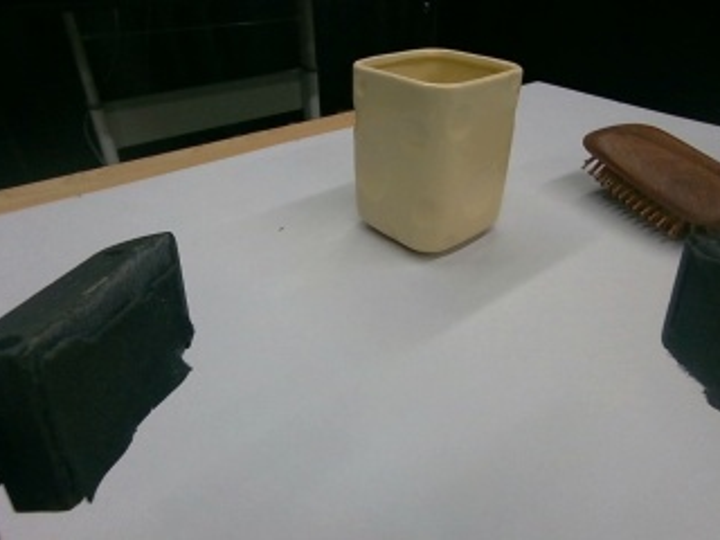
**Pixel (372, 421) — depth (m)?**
About 0.213 meters from the camera.

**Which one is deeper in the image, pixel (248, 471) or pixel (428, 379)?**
Pixel (428, 379) is more distant.

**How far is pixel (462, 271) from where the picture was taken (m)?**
That's 0.306 meters.

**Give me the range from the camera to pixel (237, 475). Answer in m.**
Close to 0.193 meters.

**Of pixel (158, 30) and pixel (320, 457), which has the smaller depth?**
Closer: pixel (320, 457)

